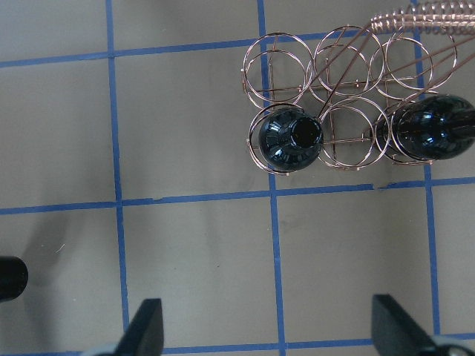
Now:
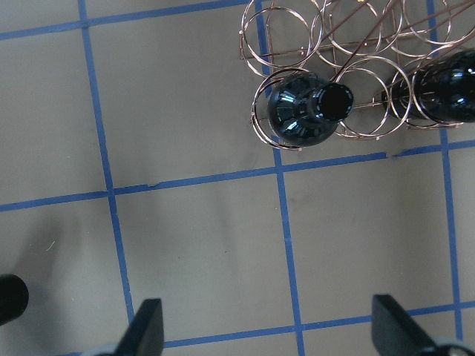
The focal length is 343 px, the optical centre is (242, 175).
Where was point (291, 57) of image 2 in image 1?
[290, 93]
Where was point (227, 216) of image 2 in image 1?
[222, 232]
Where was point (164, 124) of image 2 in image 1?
[172, 145]
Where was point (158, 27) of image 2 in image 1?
[174, 61]
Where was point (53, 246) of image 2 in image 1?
[62, 249]
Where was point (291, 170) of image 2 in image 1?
[284, 194]
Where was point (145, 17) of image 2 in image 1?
[164, 52]
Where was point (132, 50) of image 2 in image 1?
[150, 79]
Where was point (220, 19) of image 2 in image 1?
[228, 57]
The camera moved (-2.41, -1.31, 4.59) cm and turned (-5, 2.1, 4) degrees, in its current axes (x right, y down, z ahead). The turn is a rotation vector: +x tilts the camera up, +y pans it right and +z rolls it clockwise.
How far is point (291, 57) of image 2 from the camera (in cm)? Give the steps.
In image 1: (290, 93)
Lens distortion: small
Corrected for the turn = (290, 93) rotated by (5, -2.1, -4) degrees = (271, 58)
Parallax in x = 271 - 291 = -20 px
Pixels from centre = 271 - 242 = 29 px
Depth = (focal length * move right - pixels from centre * move ahead) / parallax = (343 * (-2.41) - 29 * 4.59) / (-20) = (-826.63 - 133.11) / (-20) = -959.74 / (-20) = 48.0 cm
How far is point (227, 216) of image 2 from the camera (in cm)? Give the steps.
In image 1: (222, 232)
Lens distortion: small
Corrected for the turn = (222, 232) rotated by (5, -2.1, -4) degrees = (213, 203)
Parallax in x = 213 - 227 = -14 px
Pixels from centre = 213 - 242 = -29 px
Depth = (focal length * move right - pixels from centre * move ahead) / parallax = (343 * (-2.41) - (-29) * 4.59) / (-14) = (-826.63 - (-133.11)) / (-14) = -693.52 / (-14) = 49.5 cm
